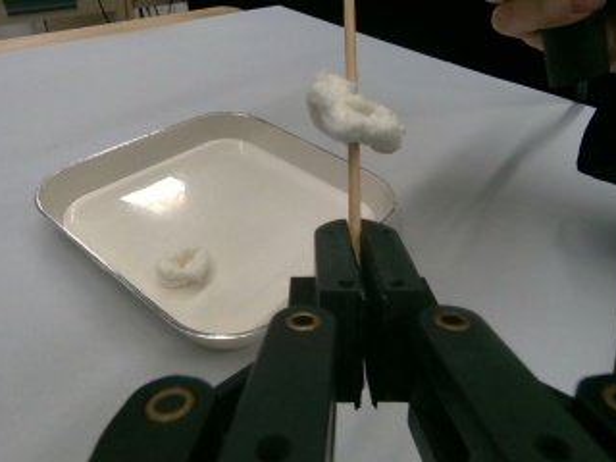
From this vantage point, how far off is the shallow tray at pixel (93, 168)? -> 23.4 centimetres
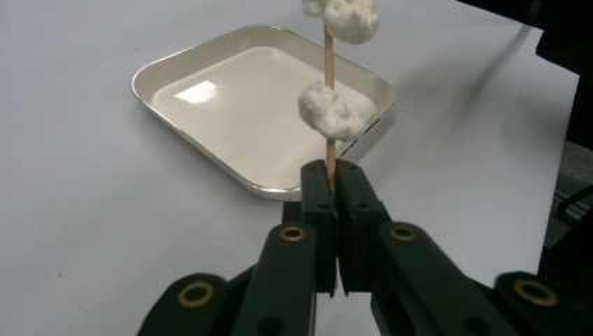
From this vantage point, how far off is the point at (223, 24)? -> 31.0 centimetres
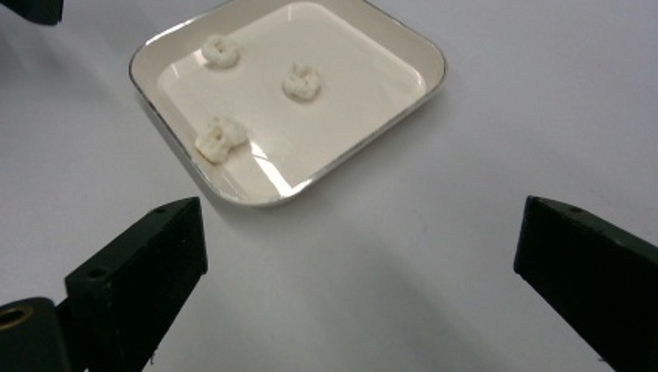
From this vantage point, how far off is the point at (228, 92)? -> 20.8 centimetres
